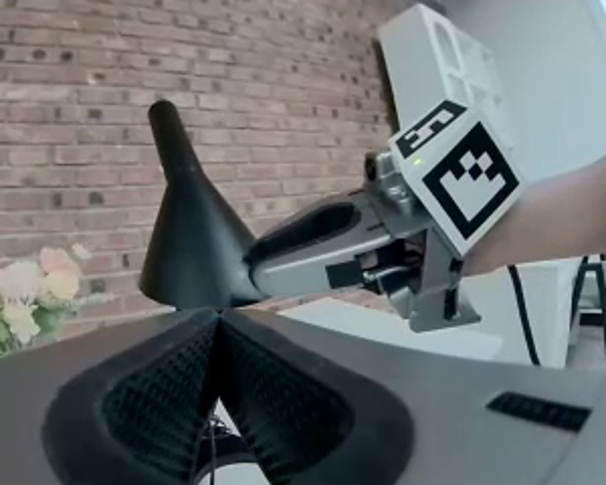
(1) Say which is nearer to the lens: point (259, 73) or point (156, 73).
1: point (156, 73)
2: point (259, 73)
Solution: 1
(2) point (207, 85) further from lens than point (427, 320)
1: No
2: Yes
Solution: 2
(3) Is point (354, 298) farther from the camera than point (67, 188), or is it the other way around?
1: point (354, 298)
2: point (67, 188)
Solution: 1
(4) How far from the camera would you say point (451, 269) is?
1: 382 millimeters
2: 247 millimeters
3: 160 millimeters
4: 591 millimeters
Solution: 2
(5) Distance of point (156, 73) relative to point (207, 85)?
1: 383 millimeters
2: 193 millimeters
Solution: 2
